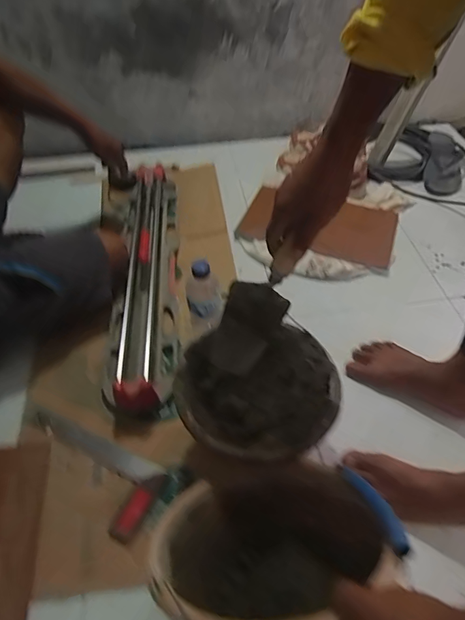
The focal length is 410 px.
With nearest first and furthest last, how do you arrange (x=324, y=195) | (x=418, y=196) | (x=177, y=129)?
(x=324, y=195) < (x=418, y=196) < (x=177, y=129)

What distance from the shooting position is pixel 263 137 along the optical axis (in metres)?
1.454

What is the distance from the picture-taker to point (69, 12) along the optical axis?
3.771 feet

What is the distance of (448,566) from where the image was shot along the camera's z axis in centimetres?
60.8

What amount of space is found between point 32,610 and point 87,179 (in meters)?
1.132

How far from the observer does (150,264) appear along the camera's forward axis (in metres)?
0.952

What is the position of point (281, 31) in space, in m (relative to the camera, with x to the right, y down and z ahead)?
(0.145, -0.832, 1.257)

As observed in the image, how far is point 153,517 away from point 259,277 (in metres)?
0.620

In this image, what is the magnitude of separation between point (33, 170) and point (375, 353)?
1.051 m

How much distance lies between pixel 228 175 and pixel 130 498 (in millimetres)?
1014

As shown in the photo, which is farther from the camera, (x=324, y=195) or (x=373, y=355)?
(x=373, y=355)

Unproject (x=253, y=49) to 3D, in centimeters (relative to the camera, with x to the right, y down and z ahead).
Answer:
(6.4, -79.6, 128.2)

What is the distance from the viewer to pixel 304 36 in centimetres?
127.1

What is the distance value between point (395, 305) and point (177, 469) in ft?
2.094

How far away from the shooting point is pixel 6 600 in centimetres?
59.6

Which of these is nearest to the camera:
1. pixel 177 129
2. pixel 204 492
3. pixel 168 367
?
pixel 204 492

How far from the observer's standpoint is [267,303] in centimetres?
59.5

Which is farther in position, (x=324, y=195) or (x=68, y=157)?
(x=68, y=157)

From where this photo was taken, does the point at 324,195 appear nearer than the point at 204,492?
Yes

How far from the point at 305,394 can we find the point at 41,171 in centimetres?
102.6

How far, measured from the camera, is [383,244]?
1.061 meters

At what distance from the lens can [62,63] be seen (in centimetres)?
118.9

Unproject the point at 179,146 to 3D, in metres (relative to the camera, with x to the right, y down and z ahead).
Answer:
(-0.174, -0.539, 1.363)
